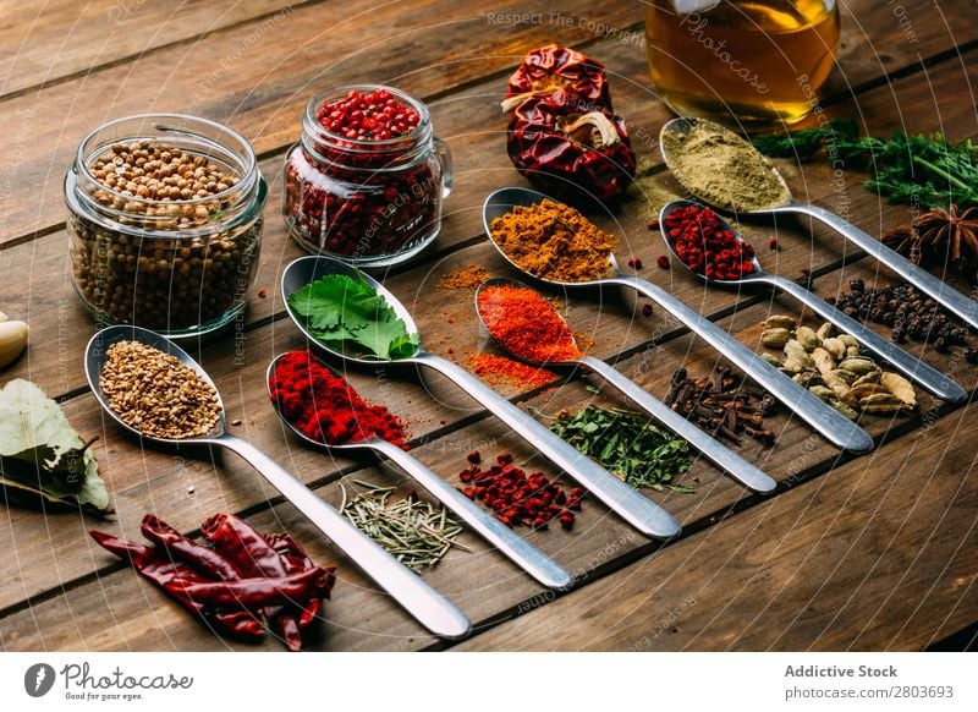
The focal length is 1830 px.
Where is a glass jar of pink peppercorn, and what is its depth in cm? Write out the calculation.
Position in the image: (366, 176)
Edges: (360, 263), (373, 86)
Size in pixels = sqrt((373 - 360)^2 + (263 - 86)^2) = 177 px
Actual size: about 7.8 cm
Distance from the camera = focal length * actual size / size in pixels = 1830 * 7.8 / 177 = 80.6 cm
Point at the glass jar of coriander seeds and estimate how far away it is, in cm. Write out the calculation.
Position in the image: (165, 222)
Edges: (158, 114), (172, 337)
Size in pixels = sqrt((172 - 158)^2 + (337 - 114)^2) = 223 px
Actual size: about 9.2 cm
Distance from the camera = focal length * actual size / size in pixels = 1830 * 9.2 / 223 = 75.5 cm
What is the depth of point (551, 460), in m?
0.726
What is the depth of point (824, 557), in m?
0.695
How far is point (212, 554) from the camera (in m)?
0.671
